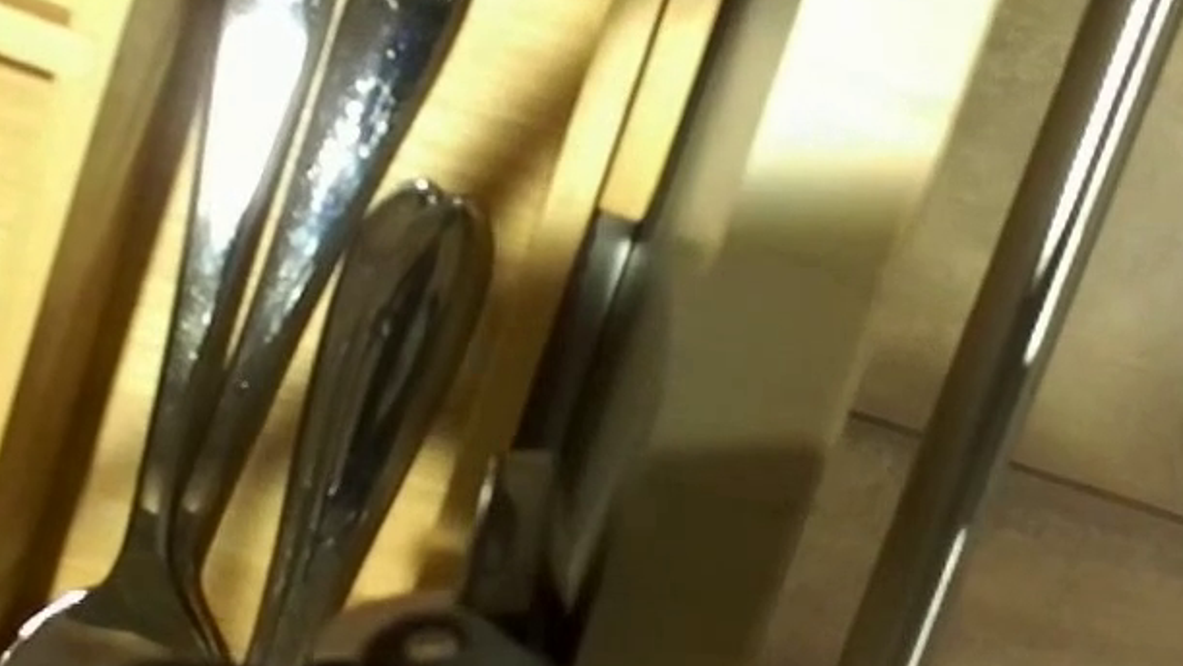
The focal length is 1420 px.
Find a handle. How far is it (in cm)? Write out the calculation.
Pixel: (415, 273)
Endpoints: (301, 417), (410, 461)
Apparent span = √((410 - 301)² + (461 - 417)²) = 118 px
Real span ≈ 1.8 cm
Depth = focal length · real span / apparent span = 1420 · 1.8 / 118 = 21.7 cm
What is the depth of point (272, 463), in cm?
22.2
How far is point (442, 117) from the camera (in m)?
0.214
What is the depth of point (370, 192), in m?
0.210
